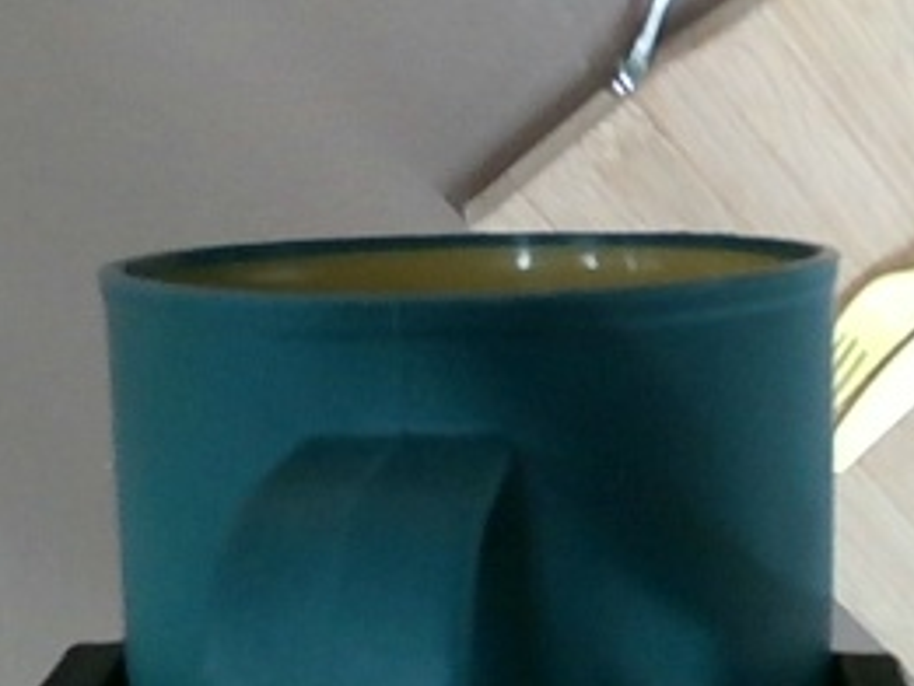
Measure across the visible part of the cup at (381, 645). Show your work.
Physical size ≈ 6.5 cm
Endpoints: (127, 645), (828, 645)
Size in the image = 828 - 127 = 701 px
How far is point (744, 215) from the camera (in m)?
0.435
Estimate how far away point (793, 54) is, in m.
0.414
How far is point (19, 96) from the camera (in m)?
0.386
